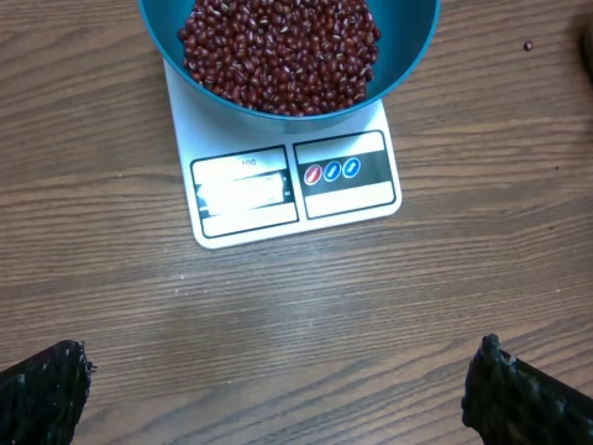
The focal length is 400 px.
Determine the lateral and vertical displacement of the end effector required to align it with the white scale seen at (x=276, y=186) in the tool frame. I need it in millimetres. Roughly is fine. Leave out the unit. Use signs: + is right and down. [-5, 30]
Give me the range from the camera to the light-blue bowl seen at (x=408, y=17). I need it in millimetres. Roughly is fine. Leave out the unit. 246
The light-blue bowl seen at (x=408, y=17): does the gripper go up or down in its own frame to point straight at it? up
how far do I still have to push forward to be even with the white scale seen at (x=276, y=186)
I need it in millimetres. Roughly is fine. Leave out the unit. 198
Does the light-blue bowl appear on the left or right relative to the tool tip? right
